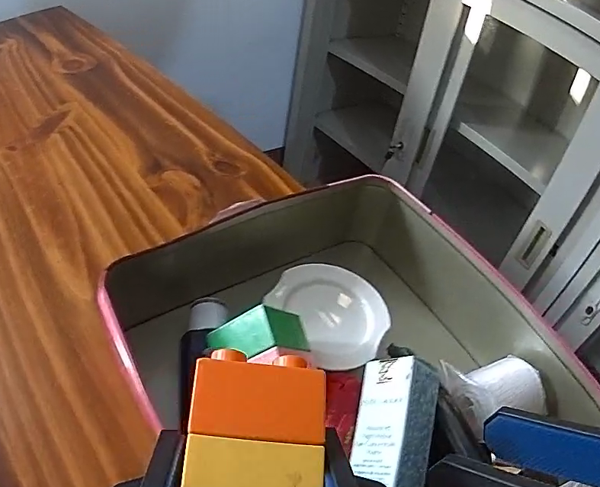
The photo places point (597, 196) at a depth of 731 mm.
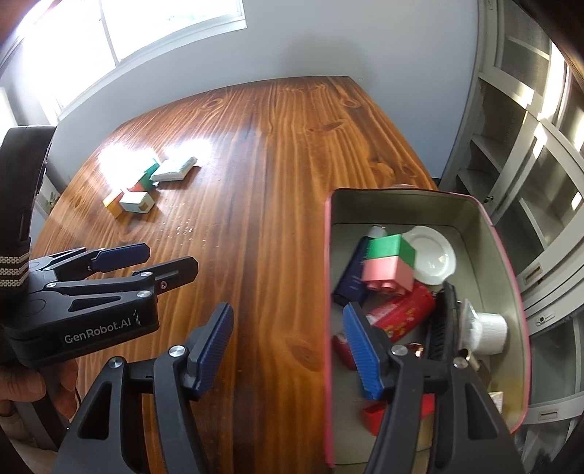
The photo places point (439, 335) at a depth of 133 mm.
